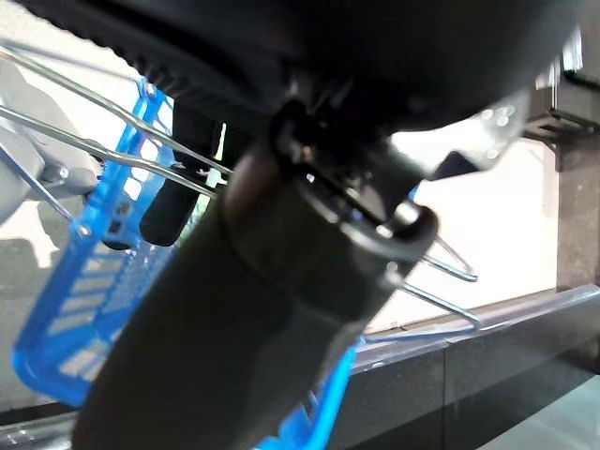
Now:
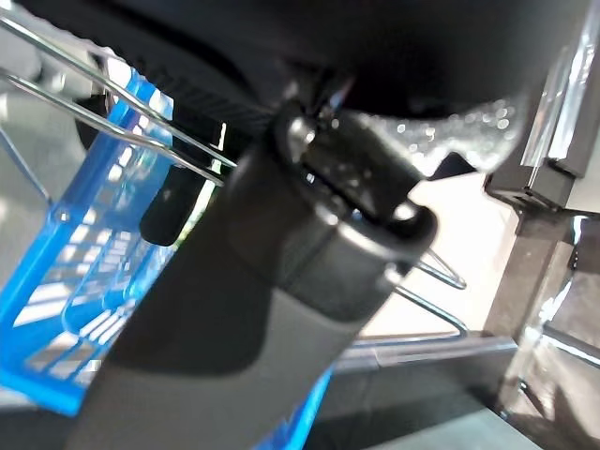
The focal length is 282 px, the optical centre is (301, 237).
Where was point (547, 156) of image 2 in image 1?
[562, 70]
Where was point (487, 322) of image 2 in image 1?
[559, 276]
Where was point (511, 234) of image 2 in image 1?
[552, 173]
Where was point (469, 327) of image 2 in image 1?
[540, 287]
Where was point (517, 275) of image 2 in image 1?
[574, 214]
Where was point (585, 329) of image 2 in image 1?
out of view
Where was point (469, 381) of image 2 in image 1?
[559, 346]
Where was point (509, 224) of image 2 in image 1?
[546, 163]
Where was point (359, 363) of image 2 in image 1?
[424, 343]
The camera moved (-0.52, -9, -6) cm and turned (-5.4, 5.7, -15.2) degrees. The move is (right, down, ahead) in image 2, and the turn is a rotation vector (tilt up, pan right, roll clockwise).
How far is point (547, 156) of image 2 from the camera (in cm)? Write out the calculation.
In image 1: (562, 70)
Lens distortion: small
Without the rotation = (562, 70) rotated by (5.4, -5.7, 15.2) degrees = (560, 119)
Disparity in y = 119 - 156 = -37 px
Pixels from centre = 119 - 237 = -118 px
Depth = (focal length · move down - pixels from centre · move ahead) / disparity = (282 · (-9) - (-118) · (-6)) / (-37) = (-2538 - 708) / (-37) = -3246 / (-37) = 87.7 cm
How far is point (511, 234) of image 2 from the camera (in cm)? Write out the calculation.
In image 1: (552, 173)
Lens distortion: small
Without the rotation = (552, 173) rotated by (5.4, -5.7, 15.2) degrees = (519, 212)
Disparity in y = 212 - 234 = -22 px
Pixels from centre = 212 - 237 = -25 px
Depth = (focal length · move down - pixels from centre · move ahead) / disparity = (282 · (-9) - (-25) · (-6)) / (-22) = (-2538 - 150) / (-22) = -2688 / (-22) = 122.2 cm
